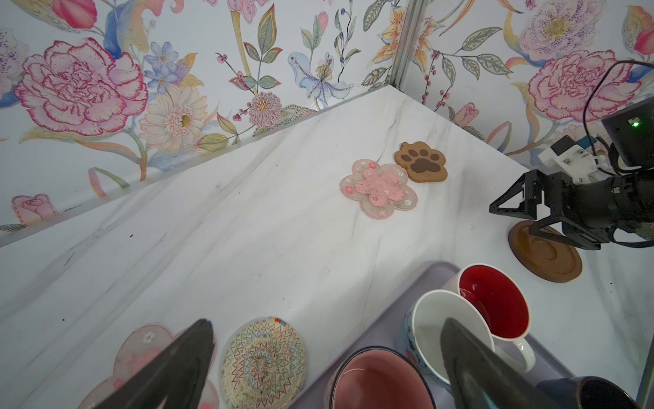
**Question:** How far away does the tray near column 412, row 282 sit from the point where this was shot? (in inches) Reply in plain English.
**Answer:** Seen from the camera, the tray near column 412, row 282 lies at a depth of 14.4 inches.

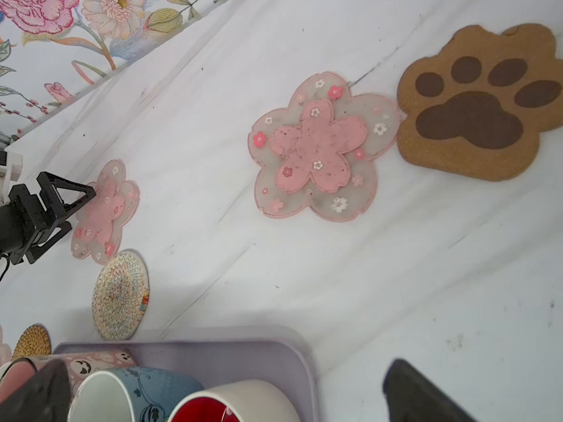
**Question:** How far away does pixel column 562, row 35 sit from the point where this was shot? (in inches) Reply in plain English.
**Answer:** Seen from the camera, pixel column 562, row 35 lies at a depth of 10.8 inches.

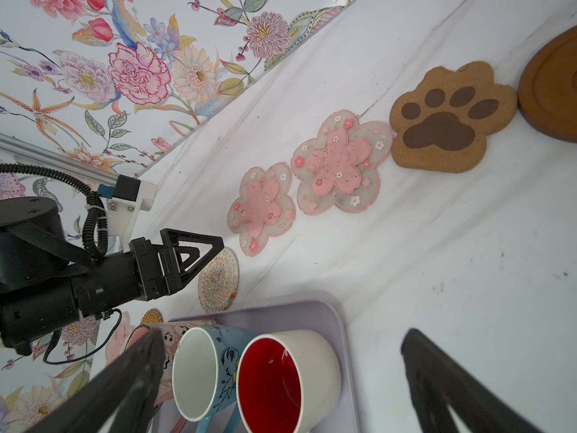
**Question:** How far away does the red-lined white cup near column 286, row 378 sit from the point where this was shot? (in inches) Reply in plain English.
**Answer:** Seen from the camera, the red-lined white cup near column 286, row 378 lies at a depth of 11.8 inches.

